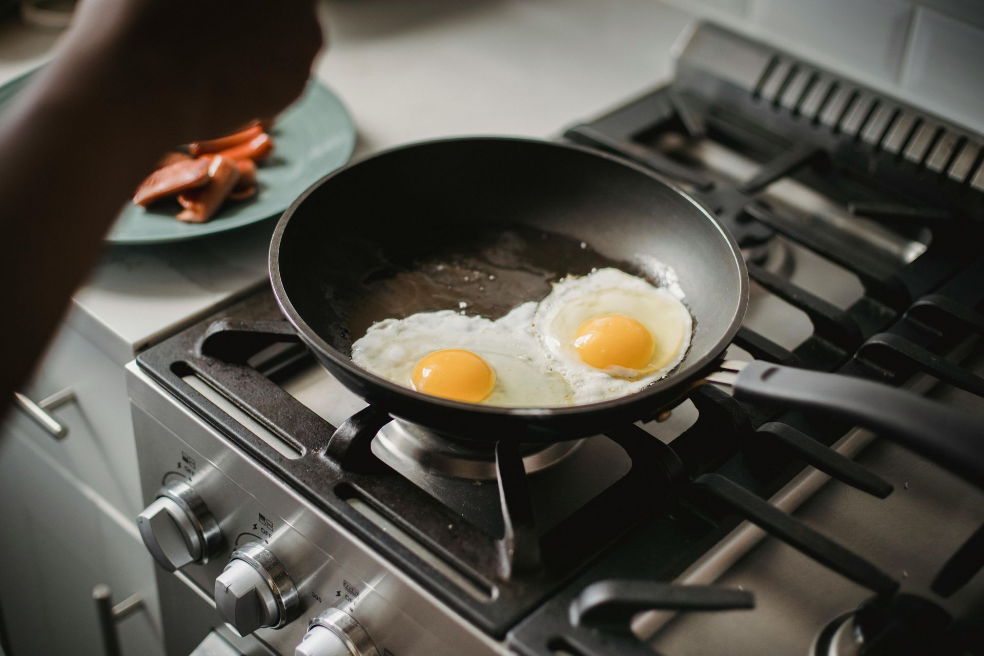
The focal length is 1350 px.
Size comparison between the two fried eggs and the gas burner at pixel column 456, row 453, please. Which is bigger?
The two fried eggs.
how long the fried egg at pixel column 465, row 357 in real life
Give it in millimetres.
100 mm.
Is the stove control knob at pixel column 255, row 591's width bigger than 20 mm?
Yes.
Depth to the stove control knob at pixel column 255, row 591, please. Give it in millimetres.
611 mm.
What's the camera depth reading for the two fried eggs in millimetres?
657 mm.
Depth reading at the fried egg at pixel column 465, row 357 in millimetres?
628 mm.
